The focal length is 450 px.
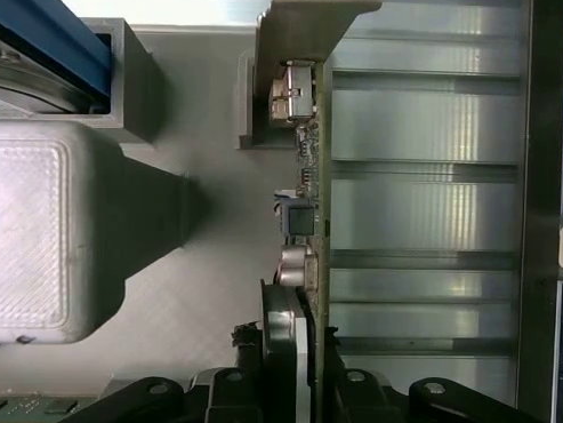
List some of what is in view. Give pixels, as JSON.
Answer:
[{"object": "gpu", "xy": [308, 192]}]

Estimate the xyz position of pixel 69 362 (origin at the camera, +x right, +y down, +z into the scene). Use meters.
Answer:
(-0.093, 0.067, 0.193)

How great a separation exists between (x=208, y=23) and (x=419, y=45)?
9.5cm

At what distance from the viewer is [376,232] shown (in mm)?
204

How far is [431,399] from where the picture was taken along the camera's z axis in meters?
0.10

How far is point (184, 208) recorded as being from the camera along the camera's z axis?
7.55 inches

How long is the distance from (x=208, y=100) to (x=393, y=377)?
150 millimetres

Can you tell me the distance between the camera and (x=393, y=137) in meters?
0.20

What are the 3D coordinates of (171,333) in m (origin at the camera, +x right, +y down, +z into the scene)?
(-0.048, 0.054, 0.196)

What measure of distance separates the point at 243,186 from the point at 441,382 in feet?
0.38

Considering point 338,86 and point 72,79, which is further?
point 338,86

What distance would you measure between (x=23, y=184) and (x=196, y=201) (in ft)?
0.47

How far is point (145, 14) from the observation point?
0.20m

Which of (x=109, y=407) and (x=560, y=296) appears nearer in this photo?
(x=109, y=407)

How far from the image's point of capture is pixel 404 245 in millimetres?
205

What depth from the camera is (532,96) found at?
7.44 inches

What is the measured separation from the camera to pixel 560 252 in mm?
191
